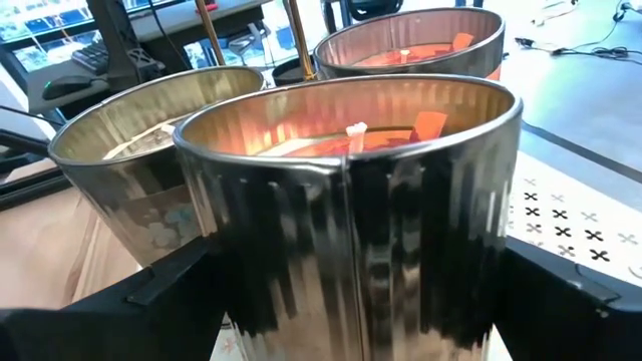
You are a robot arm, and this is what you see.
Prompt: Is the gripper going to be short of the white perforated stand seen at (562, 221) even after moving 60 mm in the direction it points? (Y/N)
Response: N

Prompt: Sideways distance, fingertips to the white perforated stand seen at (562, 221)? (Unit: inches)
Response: right 3.8 in

